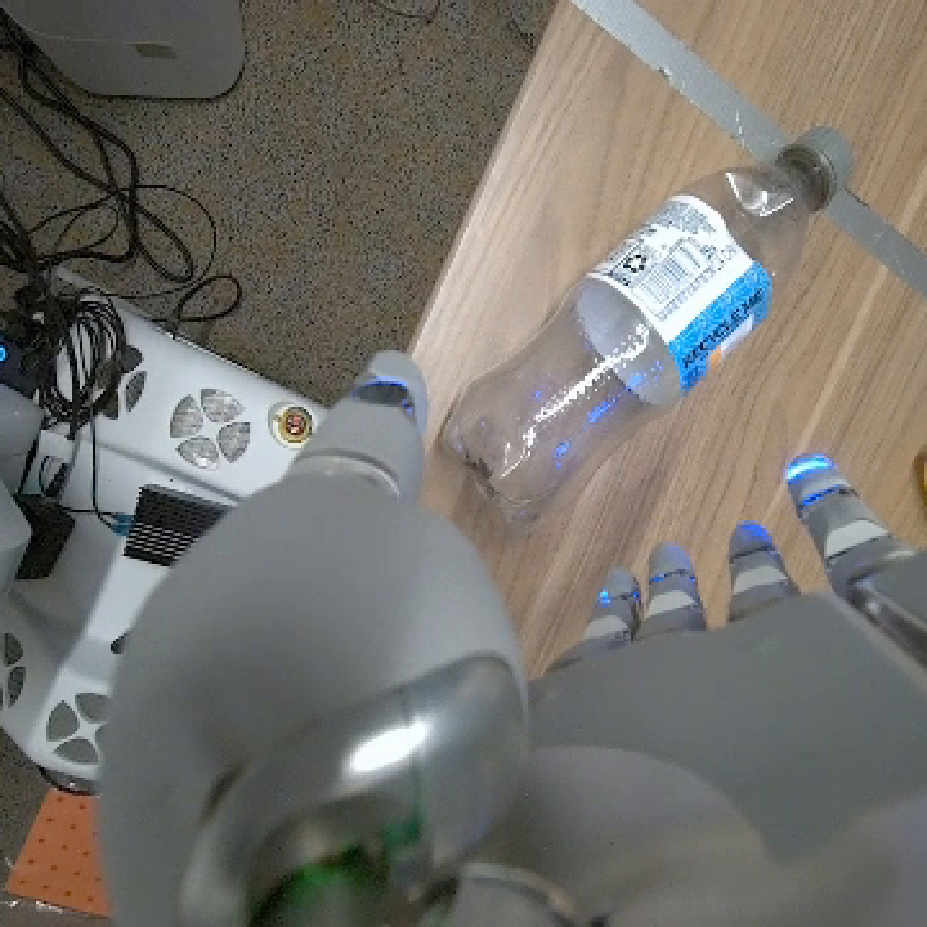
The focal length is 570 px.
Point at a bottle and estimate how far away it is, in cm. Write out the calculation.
Position in the image: (657, 312)
Endpoints: (477, 478), (845, 143)
Apparent span = √((845 - 477)² + (478 - 143)²) = 498 px
Physical span ≈ 21.4 cm
Distance = focal length × physical span / apparent span = 570 × 21.4 / 498 = 24.5 cm
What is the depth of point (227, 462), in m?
0.763
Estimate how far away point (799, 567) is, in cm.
33.6
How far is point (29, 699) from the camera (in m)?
0.758
